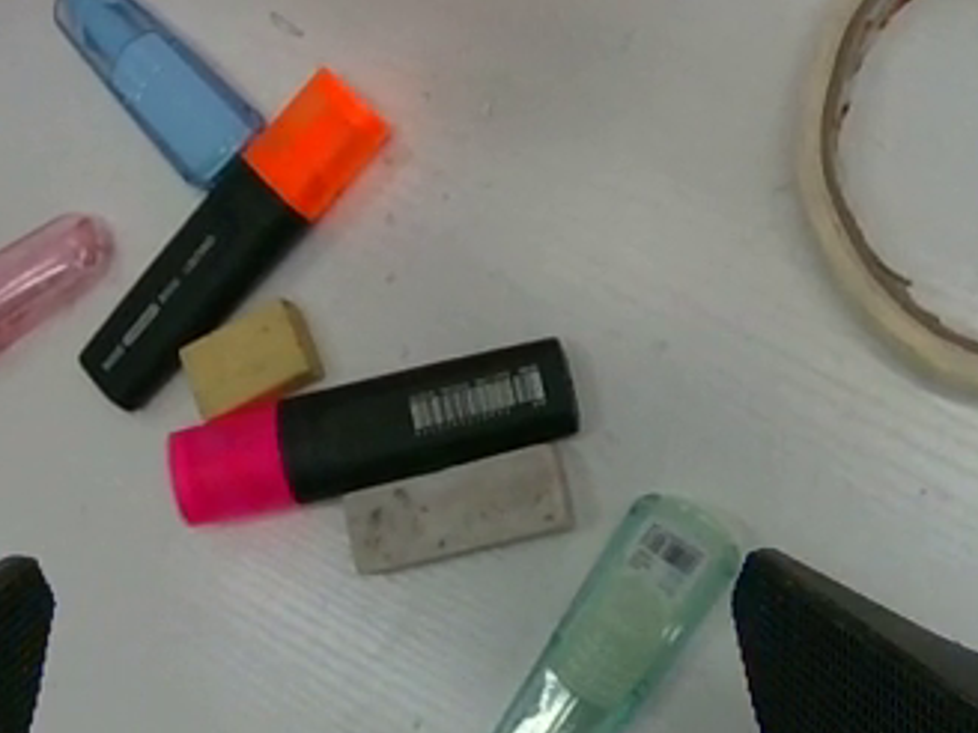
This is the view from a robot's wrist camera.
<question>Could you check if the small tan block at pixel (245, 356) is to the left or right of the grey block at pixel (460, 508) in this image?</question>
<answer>Left</answer>
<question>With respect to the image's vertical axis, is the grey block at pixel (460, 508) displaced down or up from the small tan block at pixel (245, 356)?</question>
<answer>Down</answer>
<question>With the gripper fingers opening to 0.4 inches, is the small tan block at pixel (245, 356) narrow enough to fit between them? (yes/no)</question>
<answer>No</answer>
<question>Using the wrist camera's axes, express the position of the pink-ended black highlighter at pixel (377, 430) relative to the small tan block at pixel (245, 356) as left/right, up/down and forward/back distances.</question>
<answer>Right by 1.4 inches, down by 0.8 inches, back by 0.7 inches</answer>
